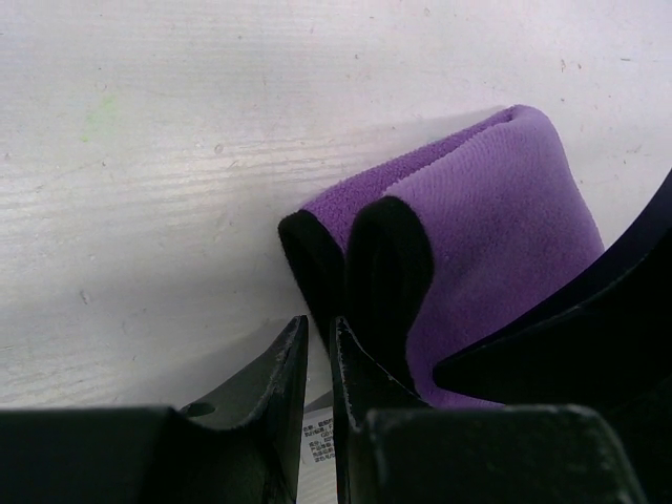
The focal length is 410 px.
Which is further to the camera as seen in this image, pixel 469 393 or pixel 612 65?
pixel 612 65

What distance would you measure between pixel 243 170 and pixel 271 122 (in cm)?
2.3

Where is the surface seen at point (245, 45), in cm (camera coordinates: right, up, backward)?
(-3.7, 8.0, -15.6)

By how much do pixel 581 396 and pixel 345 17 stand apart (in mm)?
172

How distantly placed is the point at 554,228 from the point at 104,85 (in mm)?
171

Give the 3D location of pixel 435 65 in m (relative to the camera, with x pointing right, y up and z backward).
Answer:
(0.044, 0.091, -0.195)

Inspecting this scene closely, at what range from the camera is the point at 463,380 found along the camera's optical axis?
0.510ft

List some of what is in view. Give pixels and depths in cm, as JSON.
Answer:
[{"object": "white tag", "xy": [318, 441], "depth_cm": 16.7}]

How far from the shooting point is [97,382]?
0.133 m

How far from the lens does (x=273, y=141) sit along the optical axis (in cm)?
16.0

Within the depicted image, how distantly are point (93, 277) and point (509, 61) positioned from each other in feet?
0.722

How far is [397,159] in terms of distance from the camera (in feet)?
0.583

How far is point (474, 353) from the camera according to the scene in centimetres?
14.2

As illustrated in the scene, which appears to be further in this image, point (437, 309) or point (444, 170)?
point (437, 309)

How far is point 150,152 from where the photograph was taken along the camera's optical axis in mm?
141

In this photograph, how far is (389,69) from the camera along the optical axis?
0.602 ft

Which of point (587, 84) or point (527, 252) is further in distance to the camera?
point (587, 84)

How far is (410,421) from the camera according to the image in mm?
33
